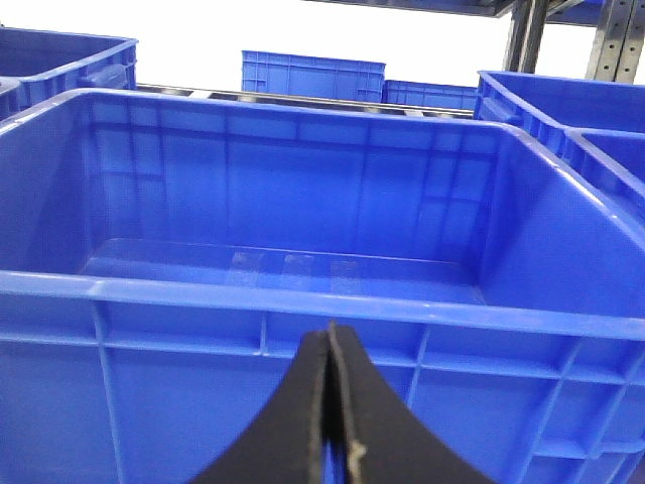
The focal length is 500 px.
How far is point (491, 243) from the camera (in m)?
0.496
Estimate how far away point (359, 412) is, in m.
0.078
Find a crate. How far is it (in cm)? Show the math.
Pixel: (267, 73)
Endpoints: (243, 70), (382, 82)
Span in the image = sqrt((382 - 243)^2 + (82 - 70)^2) = 140 px
True span: about 43.0 cm
Depth = focal length * true span / span in the image = 500 * 43.0 / 140 = 153.6 cm
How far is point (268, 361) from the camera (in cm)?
21.9
